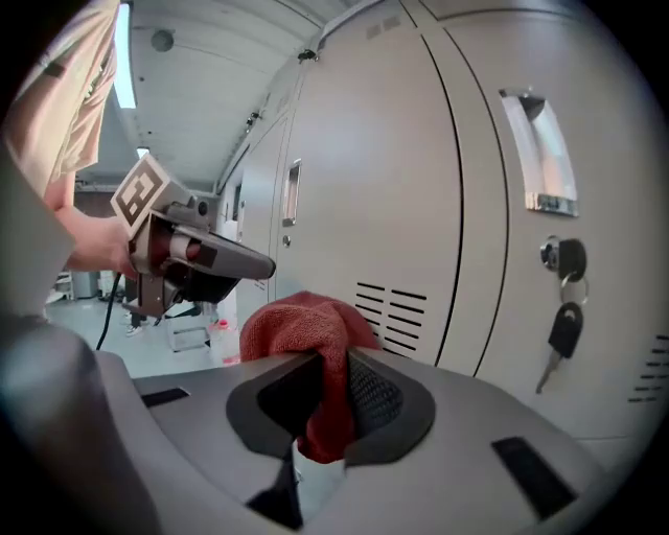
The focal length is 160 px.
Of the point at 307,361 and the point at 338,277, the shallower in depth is the point at 307,361.
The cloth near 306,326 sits 10.0cm from the camera.
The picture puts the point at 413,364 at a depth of 7.1cm.
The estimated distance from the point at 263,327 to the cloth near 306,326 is 3.1cm.
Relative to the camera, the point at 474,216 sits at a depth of 8.7cm.
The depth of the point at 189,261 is 11.6cm.
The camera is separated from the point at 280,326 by 10.2cm.
